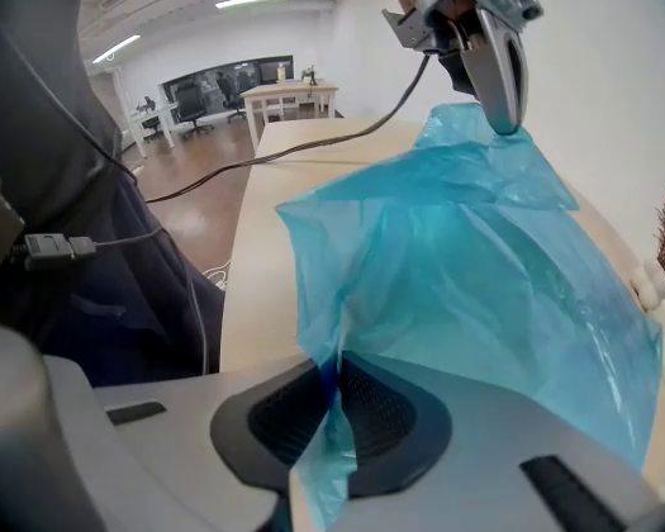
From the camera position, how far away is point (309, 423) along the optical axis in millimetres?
83

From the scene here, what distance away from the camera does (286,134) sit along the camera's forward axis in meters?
0.34

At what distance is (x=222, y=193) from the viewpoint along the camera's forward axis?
5.402 ft

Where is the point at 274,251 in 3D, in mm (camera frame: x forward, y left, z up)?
(154, 48, 12)

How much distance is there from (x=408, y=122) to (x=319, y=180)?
18.15 inches

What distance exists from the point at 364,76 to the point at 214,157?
2.24 metres

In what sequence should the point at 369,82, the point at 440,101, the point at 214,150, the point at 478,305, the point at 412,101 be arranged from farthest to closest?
1. the point at 214,150
2. the point at 369,82
3. the point at 412,101
4. the point at 440,101
5. the point at 478,305

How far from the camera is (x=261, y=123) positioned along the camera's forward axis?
2703 millimetres

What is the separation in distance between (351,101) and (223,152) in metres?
2.04

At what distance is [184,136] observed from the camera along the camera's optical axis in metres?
2.96

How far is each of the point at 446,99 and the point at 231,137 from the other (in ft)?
10.55

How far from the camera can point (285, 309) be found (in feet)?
0.41

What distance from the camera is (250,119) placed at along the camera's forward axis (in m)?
1.33

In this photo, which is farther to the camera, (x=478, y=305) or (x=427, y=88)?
(x=427, y=88)

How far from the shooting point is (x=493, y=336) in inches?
4.17

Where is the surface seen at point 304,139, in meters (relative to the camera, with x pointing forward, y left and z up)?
(0.316, 0.055, 0.238)

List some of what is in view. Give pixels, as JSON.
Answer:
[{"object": "garbage bag", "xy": [475, 257]}]

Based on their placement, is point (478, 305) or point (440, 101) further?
point (440, 101)
